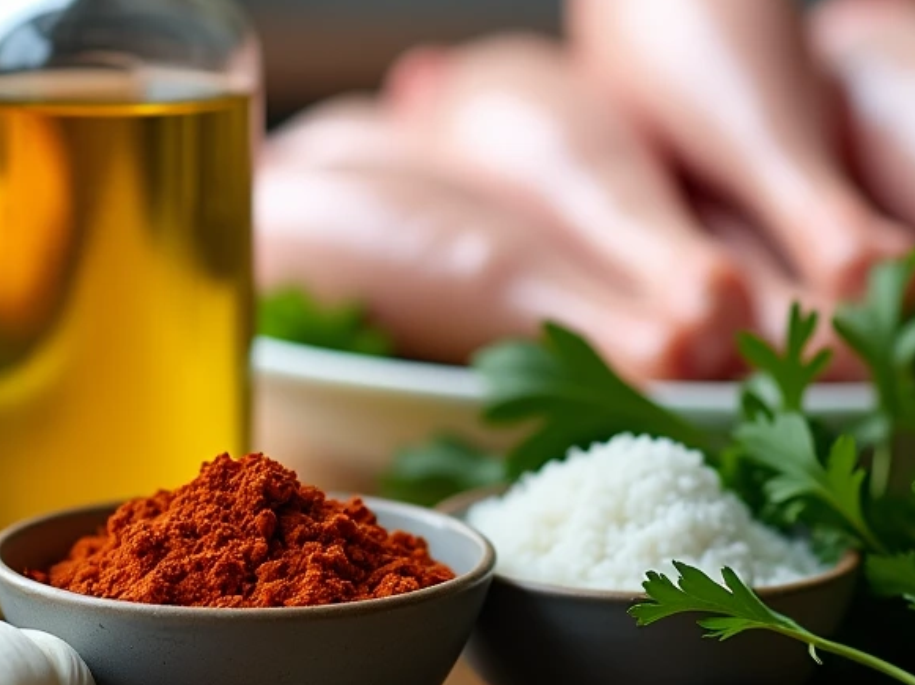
**Question:** Depth of the raw poultry meat at (446,266) from the viewer? Reply in plain English.
**Answer:** 100.0 cm or so.

